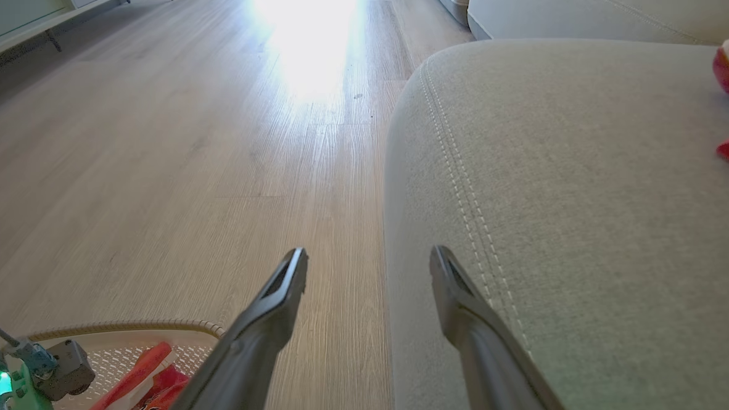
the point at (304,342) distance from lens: 44.2 cm
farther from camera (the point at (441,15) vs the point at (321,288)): the point at (441,15)
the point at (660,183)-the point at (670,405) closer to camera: the point at (670,405)
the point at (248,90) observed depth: 100.8 cm
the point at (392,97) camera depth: 95.7 cm
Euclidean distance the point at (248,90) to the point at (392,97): 47.7 cm
